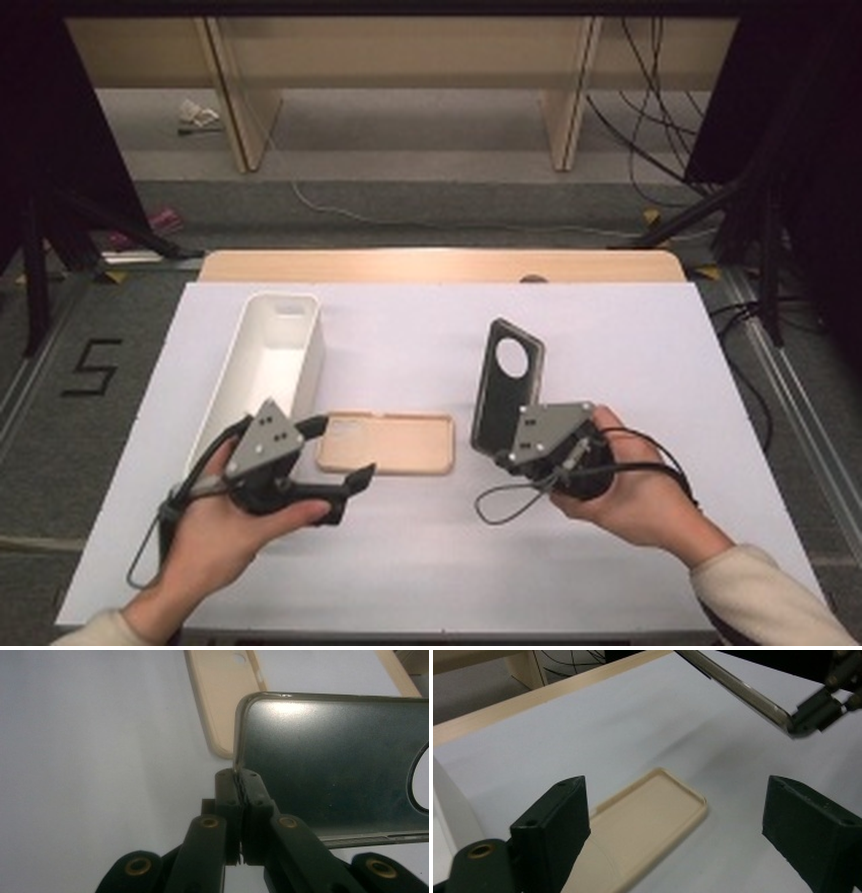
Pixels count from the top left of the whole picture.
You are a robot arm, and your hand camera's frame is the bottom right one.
How far off is the dark phone case at pixel [726, 682] from whoever took this picture?
[A] 15in
[B] 27in
[C] 8in
[D] 49in
[C] 8in
How far off is pixel [745, 875] from whoever took this picture?
[A] 6in
[B] 8in
[B] 8in
How far off is pixel [629, 694] from whoever took this picture?
[A] 9in
[B] 17in
[B] 17in
How far off is the tan phone case at pixel [636, 835] from whoever took this picture?
[A] 10in
[B] 5in
[C] 18in
[A] 10in
How far off is pixel [537, 887] from whoever took this picture? A rough figure will do.
3in
How far off is pixel [561, 670] from whoever took this picture?
[A] 139in
[B] 80in
[C] 242in
[D] 422in
[B] 80in
Which is further into the scene, pixel [851, 725] or pixel [727, 759]?
[A] pixel [851, 725]
[B] pixel [727, 759]
[A] pixel [851, 725]
